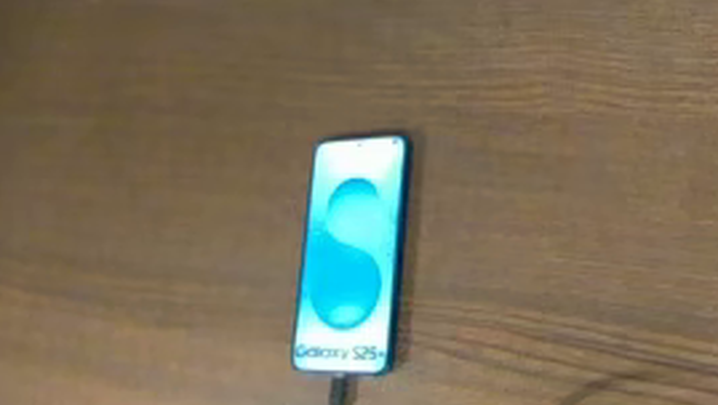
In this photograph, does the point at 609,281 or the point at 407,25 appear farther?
the point at 407,25

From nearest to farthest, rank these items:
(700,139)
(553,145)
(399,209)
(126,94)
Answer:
1. (700,139)
2. (553,145)
3. (399,209)
4. (126,94)

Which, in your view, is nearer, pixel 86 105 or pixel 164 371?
pixel 164 371

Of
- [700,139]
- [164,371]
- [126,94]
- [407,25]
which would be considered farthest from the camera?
[126,94]

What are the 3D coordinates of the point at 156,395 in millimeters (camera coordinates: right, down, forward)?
(-139, 137, 657)

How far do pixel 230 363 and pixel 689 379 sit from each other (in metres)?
0.317

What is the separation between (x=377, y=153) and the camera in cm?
59.3

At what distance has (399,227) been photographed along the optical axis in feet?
1.883

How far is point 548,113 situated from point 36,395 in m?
0.449

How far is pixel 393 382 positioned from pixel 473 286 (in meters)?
0.080

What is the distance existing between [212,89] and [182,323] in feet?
0.590

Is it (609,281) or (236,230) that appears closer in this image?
(609,281)

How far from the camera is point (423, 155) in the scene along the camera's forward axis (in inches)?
22.98

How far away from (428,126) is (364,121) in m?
0.051

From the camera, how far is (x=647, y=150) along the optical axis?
49.9 cm

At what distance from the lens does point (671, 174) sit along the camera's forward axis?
488 millimetres

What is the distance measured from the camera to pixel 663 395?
0.463 m

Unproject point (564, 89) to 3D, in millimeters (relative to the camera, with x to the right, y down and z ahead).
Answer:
(131, -73, 539)

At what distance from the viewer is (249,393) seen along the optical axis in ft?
2.017

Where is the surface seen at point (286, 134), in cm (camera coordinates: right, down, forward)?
(-4.9, -5.0, 65.0)

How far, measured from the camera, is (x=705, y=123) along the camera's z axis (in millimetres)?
483

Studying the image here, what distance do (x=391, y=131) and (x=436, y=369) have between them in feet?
0.544

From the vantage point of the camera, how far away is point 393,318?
562 mm
